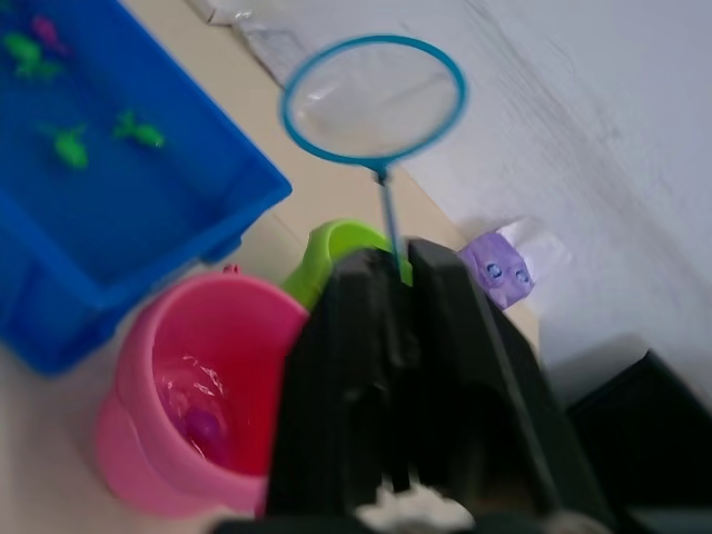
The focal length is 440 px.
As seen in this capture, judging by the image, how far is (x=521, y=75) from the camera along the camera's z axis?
685mm

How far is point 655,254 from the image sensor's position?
0.732m

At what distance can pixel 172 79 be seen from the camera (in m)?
0.349

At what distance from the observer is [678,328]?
0.773 metres

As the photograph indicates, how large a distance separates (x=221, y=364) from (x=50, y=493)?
10.0 centimetres

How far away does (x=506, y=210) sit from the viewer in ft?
2.538

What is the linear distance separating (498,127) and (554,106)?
89 millimetres

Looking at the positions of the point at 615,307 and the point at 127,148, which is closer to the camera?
the point at 127,148

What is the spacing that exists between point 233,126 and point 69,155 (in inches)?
4.71

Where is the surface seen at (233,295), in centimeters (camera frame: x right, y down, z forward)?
(-6.4, 1.7, 22.7)

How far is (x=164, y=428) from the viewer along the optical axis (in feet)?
0.543

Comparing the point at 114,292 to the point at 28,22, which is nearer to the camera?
the point at 114,292

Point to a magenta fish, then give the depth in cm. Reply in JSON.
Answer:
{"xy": [201, 425], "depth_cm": 24.8}

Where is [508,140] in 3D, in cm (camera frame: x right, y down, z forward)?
(25.5, -20.5, 72.7)

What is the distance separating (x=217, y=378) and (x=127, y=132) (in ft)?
0.747

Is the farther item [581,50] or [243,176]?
[581,50]

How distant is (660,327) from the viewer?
0.782 meters

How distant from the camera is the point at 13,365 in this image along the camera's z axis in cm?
22.3
